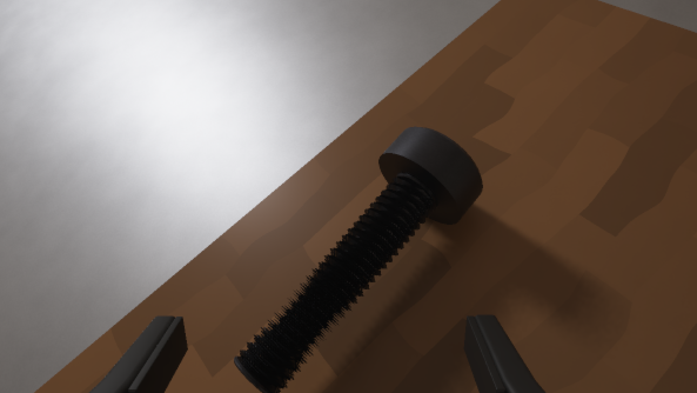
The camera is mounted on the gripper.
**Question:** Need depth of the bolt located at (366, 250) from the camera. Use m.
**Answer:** approximately 0.151 metres

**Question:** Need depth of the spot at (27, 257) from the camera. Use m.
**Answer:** approximately 0.225 metres

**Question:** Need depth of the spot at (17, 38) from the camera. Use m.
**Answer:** approximately 0.362 metres

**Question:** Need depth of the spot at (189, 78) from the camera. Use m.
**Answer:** approximately 0.273 metres

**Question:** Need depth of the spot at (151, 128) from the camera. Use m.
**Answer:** approximately 0.256 metres

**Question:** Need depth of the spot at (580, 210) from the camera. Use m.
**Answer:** approximately 0.166 metres

